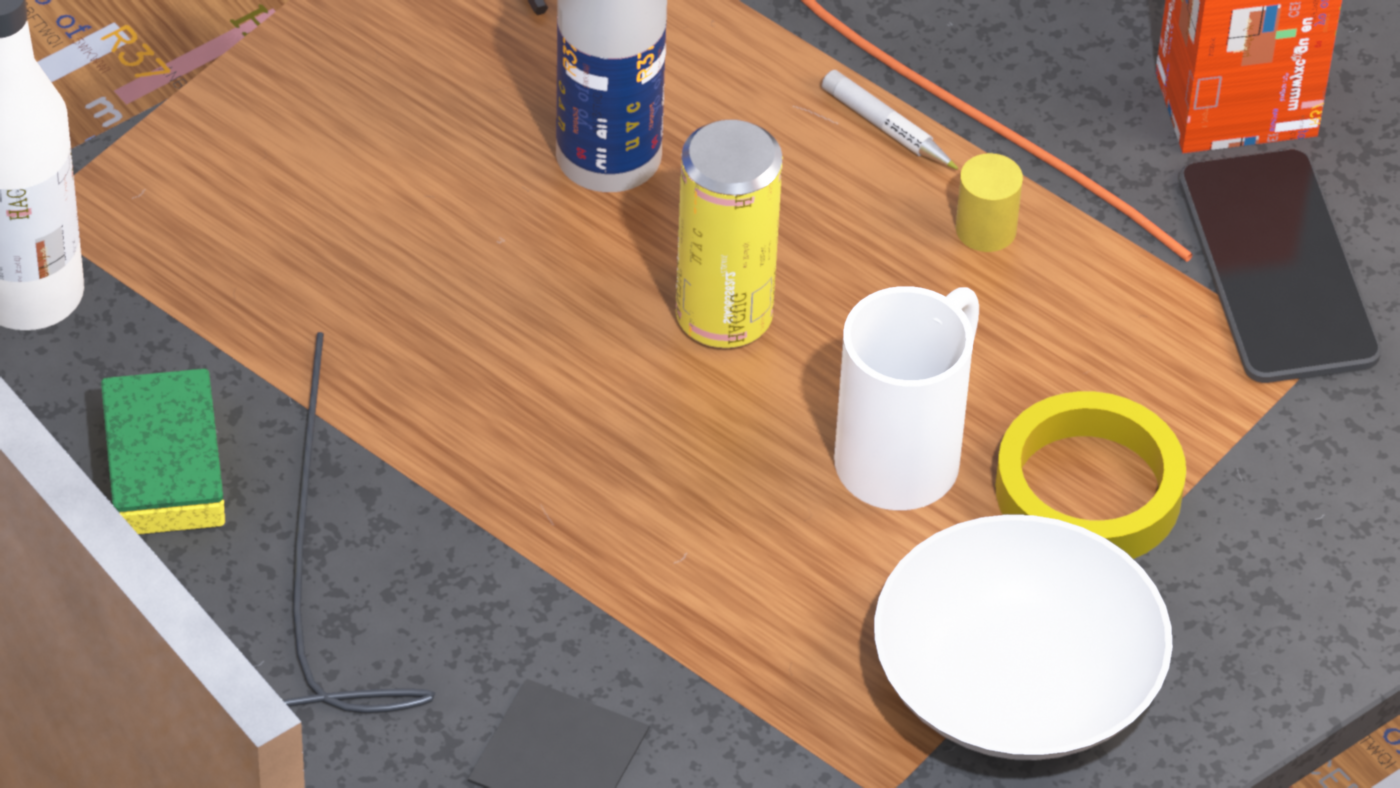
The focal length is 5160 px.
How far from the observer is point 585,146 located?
284.6 cm

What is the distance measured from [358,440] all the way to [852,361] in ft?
0.914

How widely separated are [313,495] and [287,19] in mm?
346

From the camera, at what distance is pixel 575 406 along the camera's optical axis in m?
2.773

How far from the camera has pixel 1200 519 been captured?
2736 millimetres

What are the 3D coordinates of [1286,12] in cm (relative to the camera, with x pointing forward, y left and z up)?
(282.5, -32.1, 20.9)

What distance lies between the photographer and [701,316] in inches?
109.47

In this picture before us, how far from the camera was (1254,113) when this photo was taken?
2886mm

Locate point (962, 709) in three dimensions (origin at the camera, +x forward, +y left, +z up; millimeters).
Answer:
(2648, -135, -162)

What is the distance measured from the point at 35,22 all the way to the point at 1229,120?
150.2 centimetres

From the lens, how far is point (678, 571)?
2.704 m

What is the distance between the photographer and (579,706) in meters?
2.645

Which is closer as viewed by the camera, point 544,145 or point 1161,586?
point 1161,586

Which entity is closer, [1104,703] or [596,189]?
[1104,703]

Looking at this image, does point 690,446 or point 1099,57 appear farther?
point 1099,57

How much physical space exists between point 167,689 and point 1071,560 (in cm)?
77.5

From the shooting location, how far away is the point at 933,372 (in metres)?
2.737
